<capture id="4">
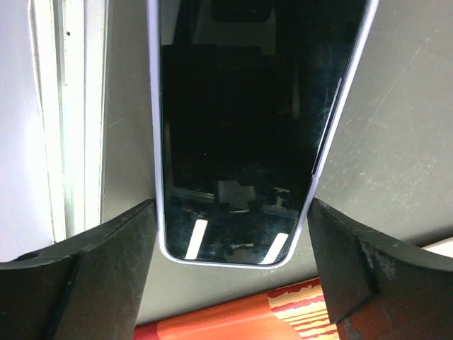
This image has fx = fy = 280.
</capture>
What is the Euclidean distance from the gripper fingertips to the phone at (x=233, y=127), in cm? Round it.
5
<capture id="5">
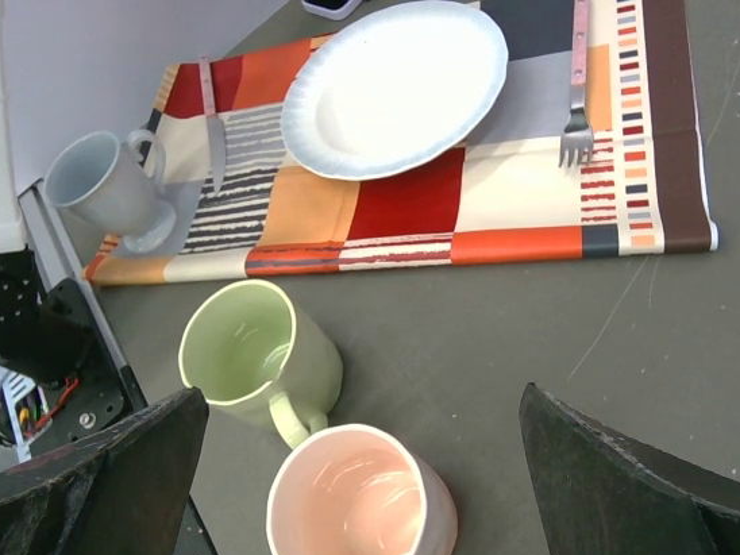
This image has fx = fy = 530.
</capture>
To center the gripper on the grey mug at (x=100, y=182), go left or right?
left
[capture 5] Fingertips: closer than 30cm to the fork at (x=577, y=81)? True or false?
false
